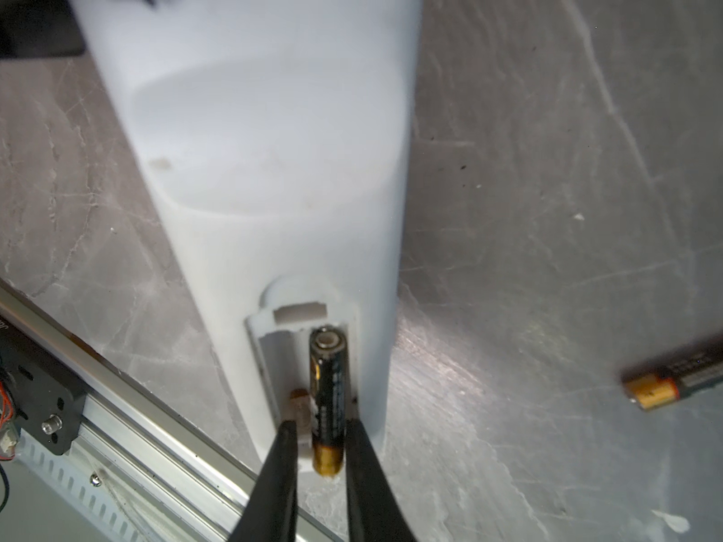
what's the real distance the aluminium rail at (x=129, y=422) to the white remote control at (x=260, y=140)

25.0 cm

Need depth of the aluminium rail at (x=129, y=422) from the camera.

20.4 cm

Please report the distance between the lens and the point at (x=565, y=61).

11.0 cm

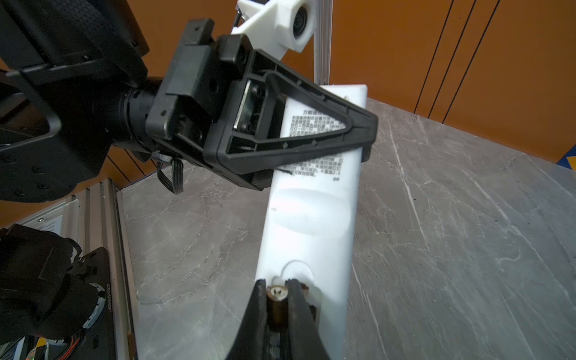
what's the real distance the point at (x=119, y=205) to the battery at (x=277, y=307)

50.4 cm

Need depth of the battery at (x=277, y=307) from the camera.

8.0 cm

Please report the distance between the lens and the point at (x=172, y=68).

9.8 cm

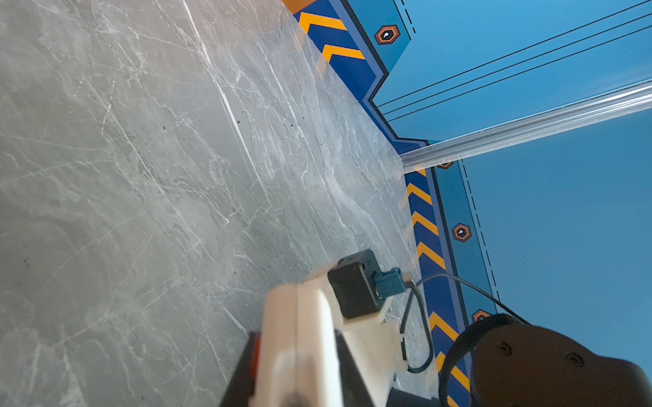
what's the real distance the point at (x=534, y=297) to the remote control at (x=306, y=375)

88.7 cm

Need depth of the remote control at (x=306, y=375) from the camera.

6.1 cm

Please report the distance between the lens and the point at (x=254, y=364).

8.2 cm

